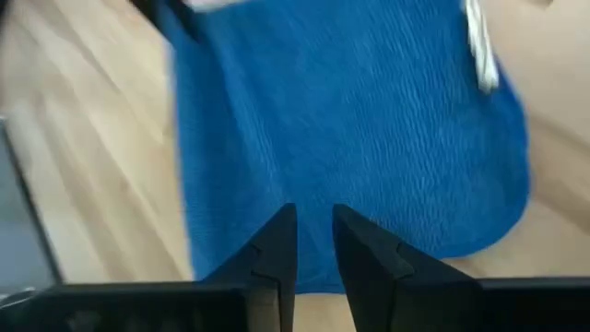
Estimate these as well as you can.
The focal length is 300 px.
If the gripper's lateral error is its position minus the white tag at pixel [486, 68]'s, with leftward positive in the camera view, is that error positive or negative?
[1] negative
[2] positive
2
Starting from the centre of the picture, which direction leads toward the white tag at pixel [486, 68], left or right?
[1] left
[2] right
2
